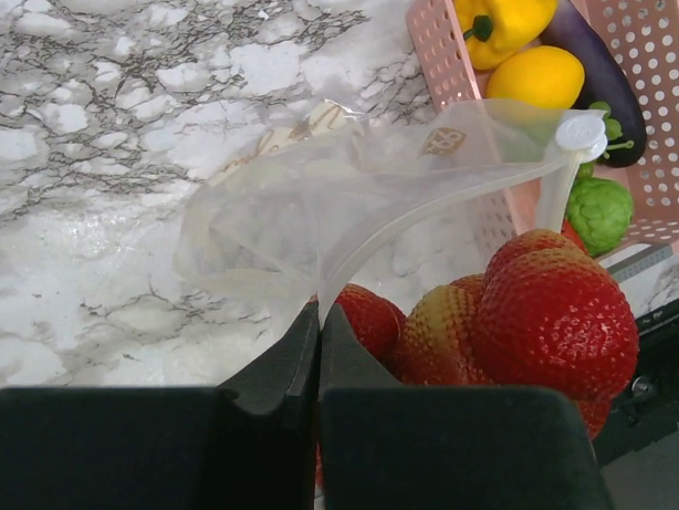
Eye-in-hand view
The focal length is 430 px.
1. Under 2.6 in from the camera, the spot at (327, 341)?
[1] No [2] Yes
1
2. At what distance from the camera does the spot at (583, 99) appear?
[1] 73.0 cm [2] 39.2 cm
2
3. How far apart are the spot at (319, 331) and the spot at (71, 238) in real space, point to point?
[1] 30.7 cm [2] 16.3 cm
1
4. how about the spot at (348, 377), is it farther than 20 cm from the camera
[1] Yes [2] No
2
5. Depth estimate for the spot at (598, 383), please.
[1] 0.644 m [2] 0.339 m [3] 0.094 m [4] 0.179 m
3
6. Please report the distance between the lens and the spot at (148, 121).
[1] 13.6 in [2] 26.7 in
1
